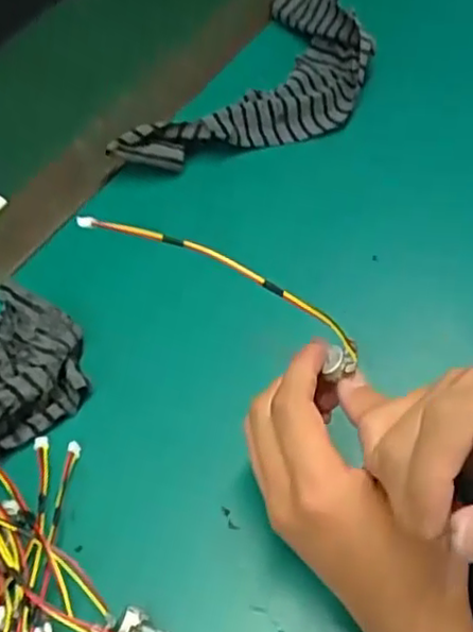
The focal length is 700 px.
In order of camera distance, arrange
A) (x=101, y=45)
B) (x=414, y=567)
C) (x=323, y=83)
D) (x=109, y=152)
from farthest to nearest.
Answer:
(x=101, y=45) → (x=323, y=83) → (x=109, y=152) → (x=414, y=567)

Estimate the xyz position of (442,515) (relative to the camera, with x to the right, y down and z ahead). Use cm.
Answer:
(7.3, 7.1, 24.6)

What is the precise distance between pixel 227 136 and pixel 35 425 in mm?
248

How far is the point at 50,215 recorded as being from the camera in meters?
0.514

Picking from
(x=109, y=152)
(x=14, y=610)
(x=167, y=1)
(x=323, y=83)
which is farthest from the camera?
(x=167, y=1)

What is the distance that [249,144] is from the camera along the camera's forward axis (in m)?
0.524

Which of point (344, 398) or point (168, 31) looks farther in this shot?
point (168, 31)

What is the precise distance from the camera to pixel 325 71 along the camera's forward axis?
0.568 metres

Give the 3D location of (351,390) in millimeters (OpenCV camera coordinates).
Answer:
(56, 36, 338)

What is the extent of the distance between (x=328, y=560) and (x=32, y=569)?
5.76 inches

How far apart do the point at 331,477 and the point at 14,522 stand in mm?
171

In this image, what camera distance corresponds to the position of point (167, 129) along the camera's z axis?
0.502 m

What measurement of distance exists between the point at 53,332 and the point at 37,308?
0.018 metres

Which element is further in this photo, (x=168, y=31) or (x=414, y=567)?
(x=168, y=31)

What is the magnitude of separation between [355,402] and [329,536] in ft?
0.215

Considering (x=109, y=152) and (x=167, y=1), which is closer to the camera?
(x=109, y=152)

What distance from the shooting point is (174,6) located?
82.0 centimetres

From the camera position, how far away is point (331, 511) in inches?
11.70

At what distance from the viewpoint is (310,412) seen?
12.14 inches

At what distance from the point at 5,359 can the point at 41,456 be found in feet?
0.190

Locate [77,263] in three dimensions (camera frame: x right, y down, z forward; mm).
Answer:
(-109, -36, 488)

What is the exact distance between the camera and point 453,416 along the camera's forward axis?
244 mm

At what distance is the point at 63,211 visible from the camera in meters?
0.513
